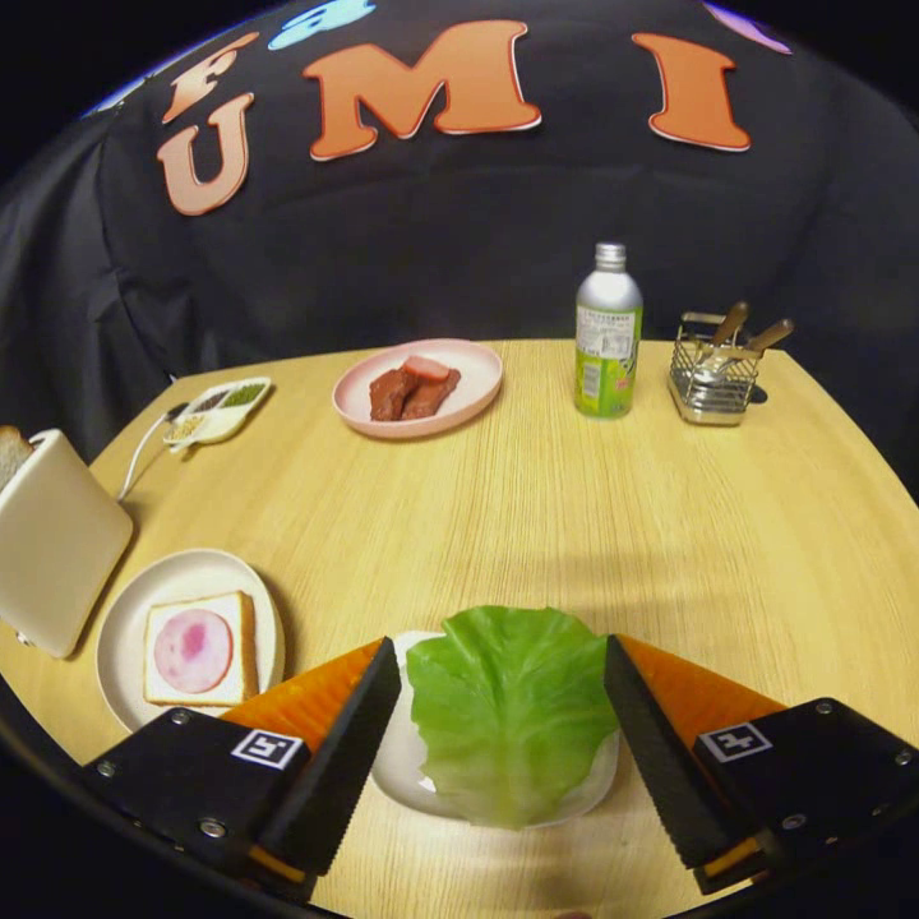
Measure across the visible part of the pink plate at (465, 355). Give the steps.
Real size: about 19.8 cm
Edges: (338, 411), (502, 365)
Apparent size = sqrt((502 - 338)^2 + (411 - 365)^2) = 170 px
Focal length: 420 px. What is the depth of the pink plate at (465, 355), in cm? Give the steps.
Distance = focal length * real size / apparent size = 420 * 19.8 / 170 = 48.9 cm
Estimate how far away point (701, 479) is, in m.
0.328
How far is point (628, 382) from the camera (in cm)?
36.7
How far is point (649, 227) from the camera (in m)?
0.481
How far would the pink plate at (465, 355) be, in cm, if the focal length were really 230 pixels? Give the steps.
Distance = focal length * real size / apparent size = 230 * 19.8 / 170 = 26.8 cm
